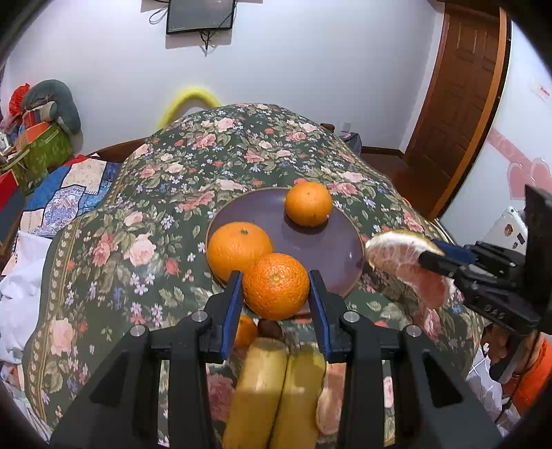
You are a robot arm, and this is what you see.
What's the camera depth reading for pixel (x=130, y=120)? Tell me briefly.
The camera is 105.7 cm from pixel (x=130, y=120).
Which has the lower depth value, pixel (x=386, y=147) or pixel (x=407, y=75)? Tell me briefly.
That would be pixel (x=407, y=75).
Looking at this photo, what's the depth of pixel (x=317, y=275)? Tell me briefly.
The camera is 10.9 cm from pixel (x=317, y=275).
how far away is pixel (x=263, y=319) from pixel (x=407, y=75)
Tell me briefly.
About 227.4 cm, straight-line.
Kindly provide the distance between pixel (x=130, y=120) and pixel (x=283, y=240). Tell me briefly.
Around 145.5 cm, point to point.
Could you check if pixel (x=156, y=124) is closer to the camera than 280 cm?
yes
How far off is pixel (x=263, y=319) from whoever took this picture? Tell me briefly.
It's roughly 18.6 cm from the lens.
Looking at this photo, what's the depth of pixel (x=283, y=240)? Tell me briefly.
That's 26.9 cm.
